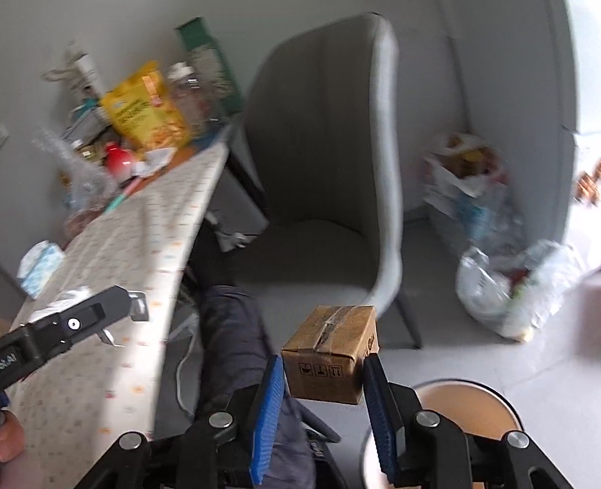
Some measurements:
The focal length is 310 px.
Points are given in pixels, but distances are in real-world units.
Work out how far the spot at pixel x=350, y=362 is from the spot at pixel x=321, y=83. approximately 60.3 cm
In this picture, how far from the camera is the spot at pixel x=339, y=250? approximately 66.5 cm
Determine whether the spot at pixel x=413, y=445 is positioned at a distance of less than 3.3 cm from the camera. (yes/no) no
